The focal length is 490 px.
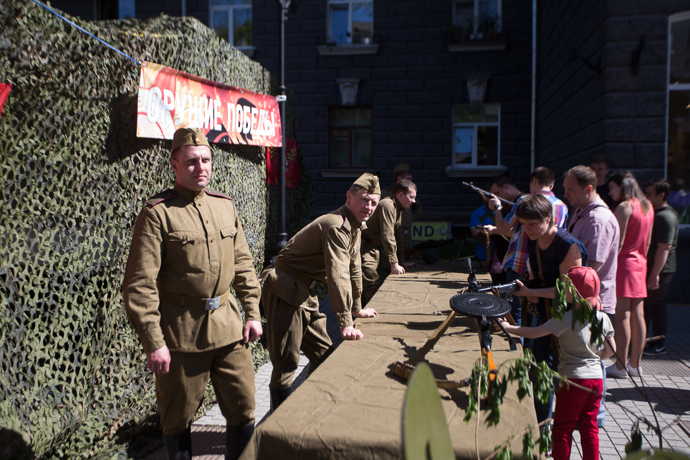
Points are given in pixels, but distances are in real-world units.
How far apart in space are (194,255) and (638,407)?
3642 mm

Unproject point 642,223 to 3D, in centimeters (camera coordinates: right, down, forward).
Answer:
(267, -6, 444)

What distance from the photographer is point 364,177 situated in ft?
10.8

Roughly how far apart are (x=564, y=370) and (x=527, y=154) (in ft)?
35.2

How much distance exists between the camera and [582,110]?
8.26 metres

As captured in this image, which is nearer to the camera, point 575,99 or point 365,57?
point 575,99

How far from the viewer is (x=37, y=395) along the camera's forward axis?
2.55 meters

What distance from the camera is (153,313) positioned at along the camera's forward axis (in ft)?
7.70

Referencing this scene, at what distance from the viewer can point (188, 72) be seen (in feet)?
13.0

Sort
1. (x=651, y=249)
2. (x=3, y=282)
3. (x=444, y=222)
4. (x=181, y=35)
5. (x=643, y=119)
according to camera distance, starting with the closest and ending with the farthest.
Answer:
1. (x=3, y=282)
2. (x=181, y=35)
3. (x=651, y=249)
4. (x=643, y=119)
5. (x=444, y=222)

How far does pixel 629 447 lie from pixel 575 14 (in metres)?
9.47

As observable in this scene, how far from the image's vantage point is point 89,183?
289cm

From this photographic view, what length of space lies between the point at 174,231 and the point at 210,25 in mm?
12524

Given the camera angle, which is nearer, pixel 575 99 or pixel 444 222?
pixel 575 99

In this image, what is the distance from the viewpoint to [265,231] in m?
5.57

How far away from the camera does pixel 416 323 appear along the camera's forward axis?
10.5ft

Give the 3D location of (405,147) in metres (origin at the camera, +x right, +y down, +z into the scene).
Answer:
(1.57, -2.14, 12.84)

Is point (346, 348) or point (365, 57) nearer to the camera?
point (346, 348)

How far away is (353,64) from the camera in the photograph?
12898 millimetres

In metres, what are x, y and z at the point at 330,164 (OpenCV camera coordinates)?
(-0.38, -1.79, 13.44)

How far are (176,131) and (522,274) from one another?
313 centimetres

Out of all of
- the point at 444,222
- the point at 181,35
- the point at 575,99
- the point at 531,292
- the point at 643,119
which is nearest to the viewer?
the point at 531,292

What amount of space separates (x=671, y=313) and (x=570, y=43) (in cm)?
500
